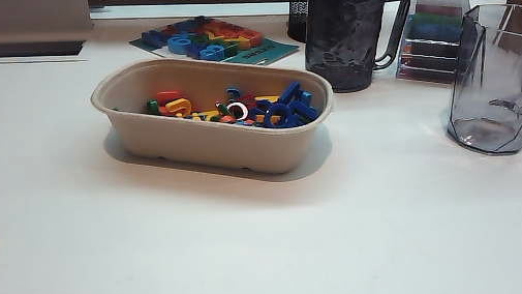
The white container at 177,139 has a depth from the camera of 34.9 centimetres.
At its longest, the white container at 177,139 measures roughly 17.1 centimetres.
